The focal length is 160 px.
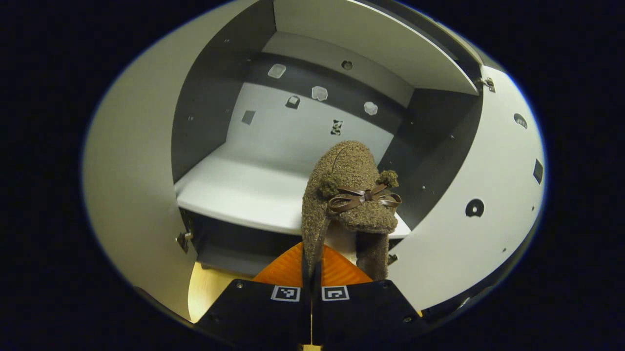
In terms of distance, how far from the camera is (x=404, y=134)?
0.300m

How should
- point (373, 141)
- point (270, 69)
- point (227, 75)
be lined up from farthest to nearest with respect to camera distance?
point (373, 141)
point (270, 69)
point (227, 75)

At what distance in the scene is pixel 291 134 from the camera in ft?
0.913

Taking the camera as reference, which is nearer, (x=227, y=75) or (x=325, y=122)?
(x=227, y=75)

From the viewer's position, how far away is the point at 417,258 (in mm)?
207

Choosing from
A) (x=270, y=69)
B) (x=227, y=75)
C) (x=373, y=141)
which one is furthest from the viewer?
(x=373, y=141)

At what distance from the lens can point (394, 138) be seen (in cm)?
32.6

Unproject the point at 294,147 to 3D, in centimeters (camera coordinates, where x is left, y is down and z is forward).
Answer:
(3.4, -6.6, 29.4)

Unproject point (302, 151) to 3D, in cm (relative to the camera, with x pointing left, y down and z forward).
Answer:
(2.0, -5.9, 30.2)

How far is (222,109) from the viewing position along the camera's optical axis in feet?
0.630

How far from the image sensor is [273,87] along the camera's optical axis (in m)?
0.224

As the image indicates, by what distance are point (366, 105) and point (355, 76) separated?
0.071m

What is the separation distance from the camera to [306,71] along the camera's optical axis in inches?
8.47

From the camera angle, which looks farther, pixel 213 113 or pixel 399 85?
pixel 399 85

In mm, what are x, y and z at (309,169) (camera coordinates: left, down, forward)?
(6, -20, 326)

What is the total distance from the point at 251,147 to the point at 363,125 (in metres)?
0.227

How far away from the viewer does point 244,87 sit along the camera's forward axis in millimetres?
213

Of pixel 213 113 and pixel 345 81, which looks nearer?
pixel 213 113

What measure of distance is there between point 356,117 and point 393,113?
0.306 ft

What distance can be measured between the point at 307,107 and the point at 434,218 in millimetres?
322

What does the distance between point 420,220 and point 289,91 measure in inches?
14.09

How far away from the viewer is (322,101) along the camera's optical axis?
9.91 inches

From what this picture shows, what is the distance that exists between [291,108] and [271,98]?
1.64 inches
